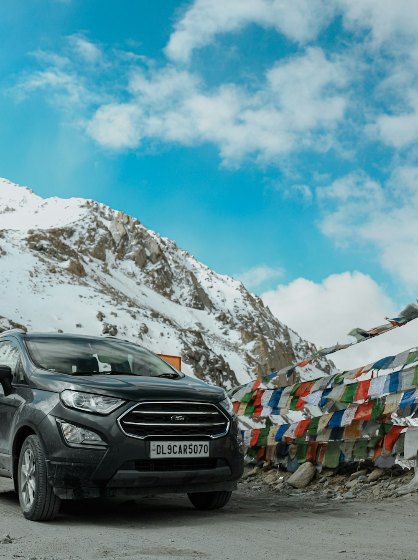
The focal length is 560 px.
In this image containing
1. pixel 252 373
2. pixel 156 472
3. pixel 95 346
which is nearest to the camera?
pixel 156 472

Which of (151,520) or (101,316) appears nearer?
(151,520)

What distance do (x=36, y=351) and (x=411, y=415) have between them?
13.3ft

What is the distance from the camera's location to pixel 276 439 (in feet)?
27.2

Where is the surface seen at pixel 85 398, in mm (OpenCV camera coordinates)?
(-1014, 976, 4586)

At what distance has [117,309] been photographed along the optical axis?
132 ft

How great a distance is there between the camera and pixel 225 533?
4332 mm

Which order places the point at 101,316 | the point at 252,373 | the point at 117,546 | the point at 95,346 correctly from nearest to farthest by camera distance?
1. the point at 117,546
2. the point at 95,346
3. the point at 101,316
4. the point at 252,373

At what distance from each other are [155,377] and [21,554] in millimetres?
2234

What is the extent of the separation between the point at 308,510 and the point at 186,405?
6.69ft

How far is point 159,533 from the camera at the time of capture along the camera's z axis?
14.0ft

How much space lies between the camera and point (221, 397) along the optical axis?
16.7ft

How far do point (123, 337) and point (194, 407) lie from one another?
103 ft

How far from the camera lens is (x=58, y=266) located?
55.6 meters

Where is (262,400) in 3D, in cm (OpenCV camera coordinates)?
(83, 189, 875)

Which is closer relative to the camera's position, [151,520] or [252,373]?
[151,520]

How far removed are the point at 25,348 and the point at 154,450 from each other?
6.03 feet

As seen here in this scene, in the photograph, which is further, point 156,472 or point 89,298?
point 89,298

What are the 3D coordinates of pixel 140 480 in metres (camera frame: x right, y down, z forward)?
(-0.55, 1.62, 4.51)

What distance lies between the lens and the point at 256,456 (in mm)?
8859

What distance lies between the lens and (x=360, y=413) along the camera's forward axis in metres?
6.86

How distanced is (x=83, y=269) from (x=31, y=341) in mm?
57098

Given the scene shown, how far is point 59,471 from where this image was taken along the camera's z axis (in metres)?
4.44
